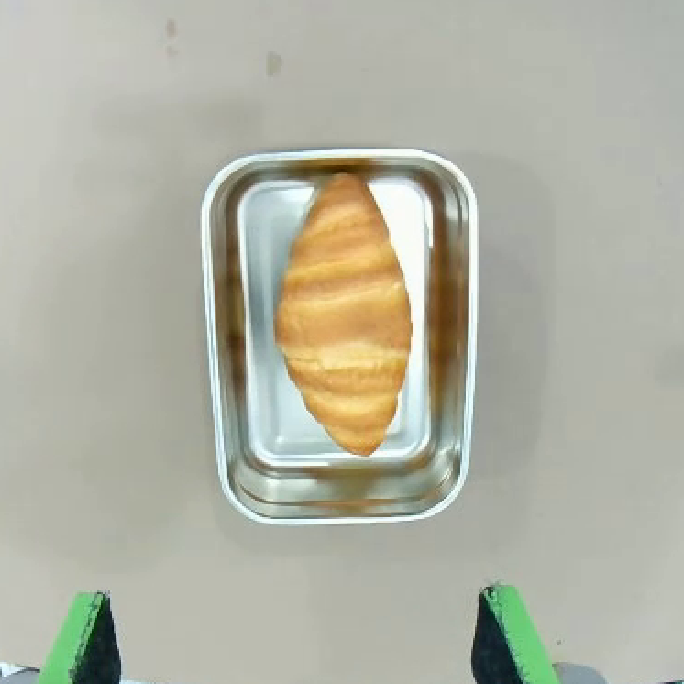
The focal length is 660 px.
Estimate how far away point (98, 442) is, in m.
0.39
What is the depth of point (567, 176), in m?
0.33
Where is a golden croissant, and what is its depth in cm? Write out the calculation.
Location: (343, 318)
Edges: (325, 428), (368, 190)
Size in the image = √((368 - 325)² + (428 - 190)²) = 242 px
Physical size ≈ 12.4 cm
Distance = focal length × physical size / size in the image = 660 × 12.4 / 242 = 33.8 cm
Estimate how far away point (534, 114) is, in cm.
31.5
